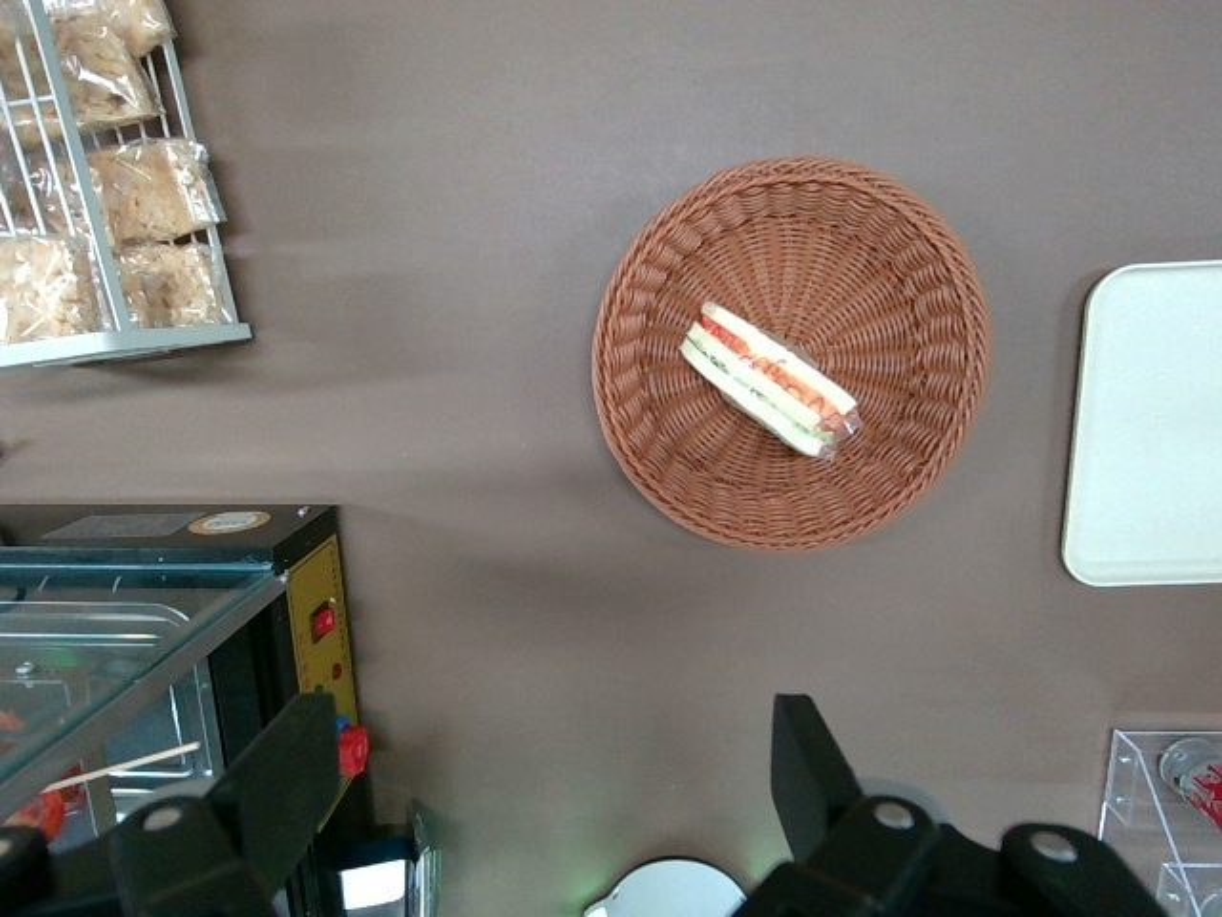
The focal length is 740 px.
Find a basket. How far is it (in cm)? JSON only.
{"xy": [898, 249], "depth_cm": 55.3}
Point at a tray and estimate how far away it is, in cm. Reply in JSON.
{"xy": [1156, 421], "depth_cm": 60.1}
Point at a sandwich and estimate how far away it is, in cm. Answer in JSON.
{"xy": [770, 379], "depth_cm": 52.0}
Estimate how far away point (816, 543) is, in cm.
58.6
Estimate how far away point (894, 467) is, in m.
0.588
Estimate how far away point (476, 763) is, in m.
0.708
